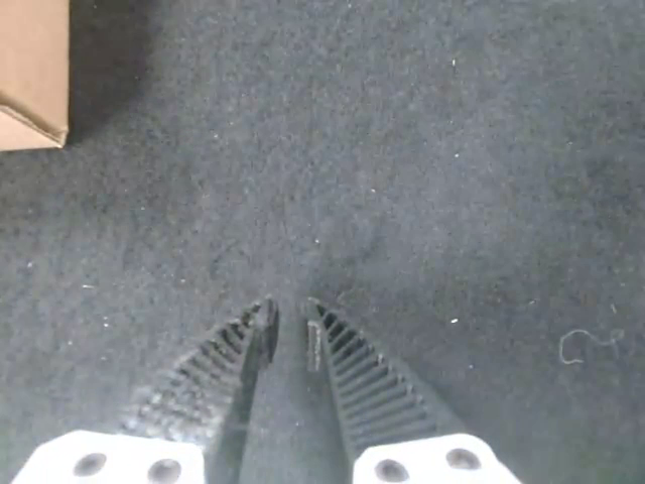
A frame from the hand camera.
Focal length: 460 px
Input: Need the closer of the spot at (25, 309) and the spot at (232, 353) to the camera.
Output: The nearer one is the spot at (232, 353).
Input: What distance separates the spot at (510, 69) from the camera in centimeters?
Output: It's about 14.9 centimetres away.
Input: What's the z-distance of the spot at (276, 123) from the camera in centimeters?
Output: About 15.2 centimetres from the camera.
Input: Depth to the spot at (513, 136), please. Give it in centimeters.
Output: Approximately 14.7 centimetres.
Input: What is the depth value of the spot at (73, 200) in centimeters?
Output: The depth is 15.3 centimetres.
